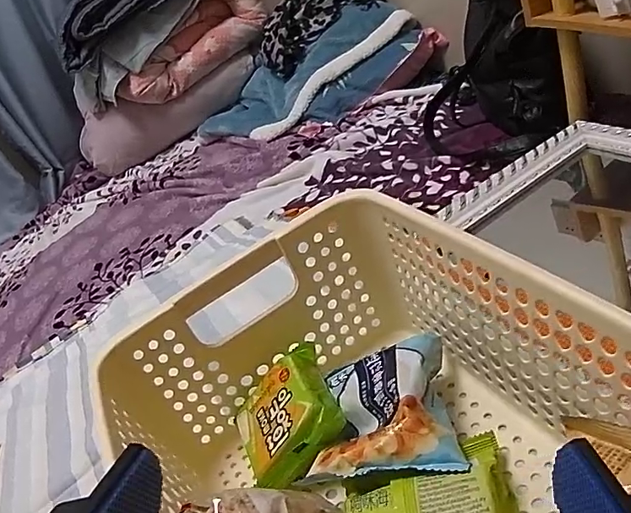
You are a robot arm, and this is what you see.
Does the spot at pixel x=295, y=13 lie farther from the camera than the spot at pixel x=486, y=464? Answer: yes
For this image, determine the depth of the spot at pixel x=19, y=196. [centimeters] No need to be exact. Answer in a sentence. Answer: In camera coordinates, the spot at pixel x=19, y=196 has a depth of 143 centimetres.
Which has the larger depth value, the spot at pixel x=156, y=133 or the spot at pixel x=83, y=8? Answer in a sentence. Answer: Of the spot at pixel x=156, y=133 and the spot at pixel x=83, y=8, the more distant from the viewpoint is the spot at pixel x=156, y=133.
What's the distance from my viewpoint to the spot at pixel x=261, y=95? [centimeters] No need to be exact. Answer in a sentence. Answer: The spot at pixel x=261, y=95 appears at a camera distance of 132 centimetres.
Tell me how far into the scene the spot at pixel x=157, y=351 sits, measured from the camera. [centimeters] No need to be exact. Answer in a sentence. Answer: The distance between the lens and the spot at pixel x=157, y=351 is 29 centimetres.
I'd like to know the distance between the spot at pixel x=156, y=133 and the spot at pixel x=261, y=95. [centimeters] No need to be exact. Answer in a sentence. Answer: The 3D distance between the spot at pixel x=156, y=133 and the spot at pixel x=261, y=95 comes to 30 centimetres.
